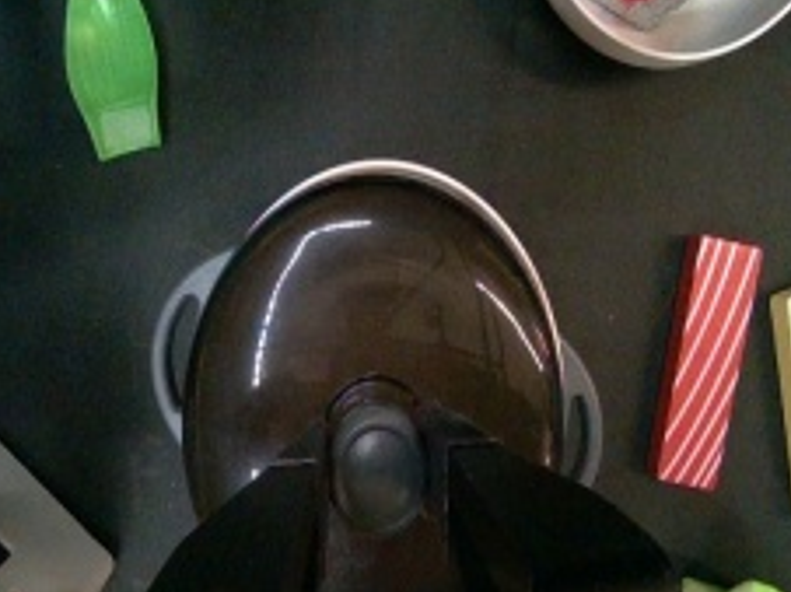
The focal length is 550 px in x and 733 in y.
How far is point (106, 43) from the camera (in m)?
0.202
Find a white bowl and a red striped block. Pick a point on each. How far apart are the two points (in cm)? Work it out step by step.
White bowl: at (621, 43), depth ≈ 18.8 cm
Red striped block: at (712, 355), depth ≈ 22.1 cm
Gap in the image plane ≈ 9.7 cm
Depth gap = 22.1 − 18.8 = 3.3 cm
Straight-line distance = √(gap in the image plane² + depth gap²) = √(9.7² + 3.3²) = 10.2 cm
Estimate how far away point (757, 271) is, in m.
0.216
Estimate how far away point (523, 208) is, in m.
0.224
